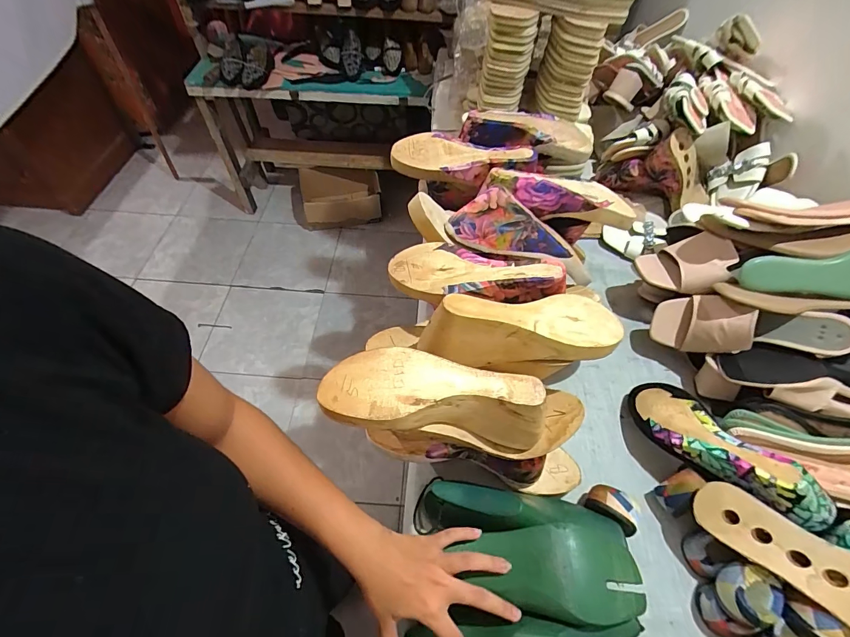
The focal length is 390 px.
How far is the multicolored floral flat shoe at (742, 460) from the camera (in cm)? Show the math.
Edge pixels: (628, 392), (834, 521)
Actual span across the line of sight: about 30.8 cm
Apparent span = sqrt((834 - 628)^2 + (521 - 392)^2) = 243 px
Distance = focal length * actual span / apparent span = 390 * 30.8 / 243 = 49.4 cm
